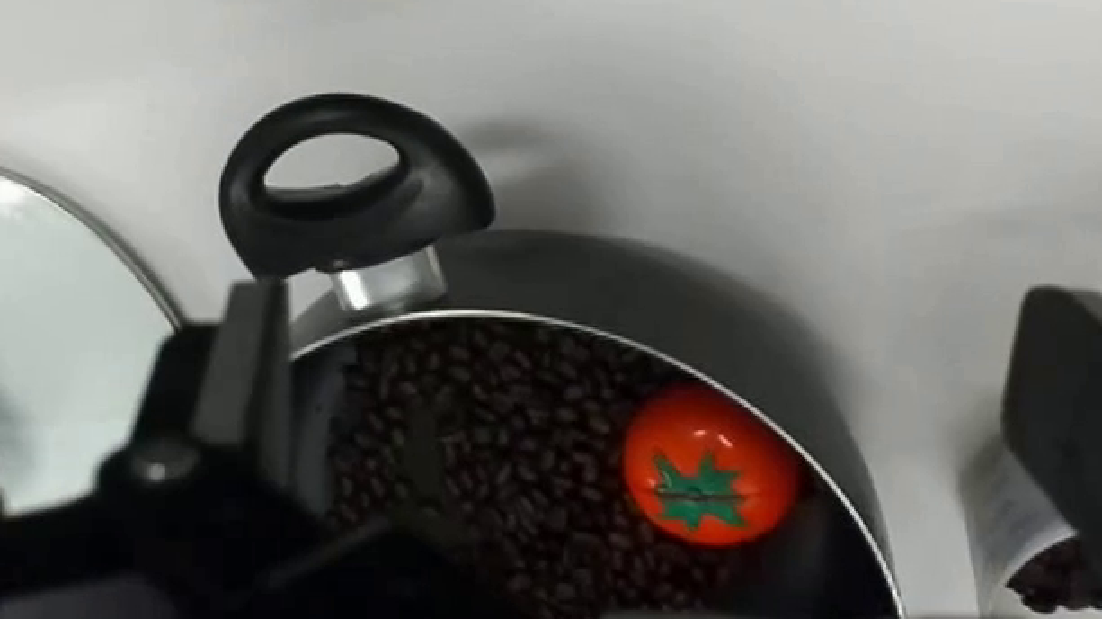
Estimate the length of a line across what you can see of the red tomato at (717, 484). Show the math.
Actual size ≈ 6.2 cm
Endpoints: (632, 419), (776, 529)
Apparent size = √((776 − 632)² + (529 − 419)²) = 181 px
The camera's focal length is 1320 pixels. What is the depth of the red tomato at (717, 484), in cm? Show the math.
Distance from the camera = focal length × actual size ÷ apparent size = 1320 × 6.2 ÷ 181 = 45.2 cm
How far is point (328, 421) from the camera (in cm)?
54.3
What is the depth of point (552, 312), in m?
0.401
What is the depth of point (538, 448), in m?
0.522
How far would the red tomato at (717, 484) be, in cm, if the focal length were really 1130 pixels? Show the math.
Distance from the camera = focal length × actual size ÷ apparent size = 1130 × 6.2 ÷ 181 = 38.7 cm
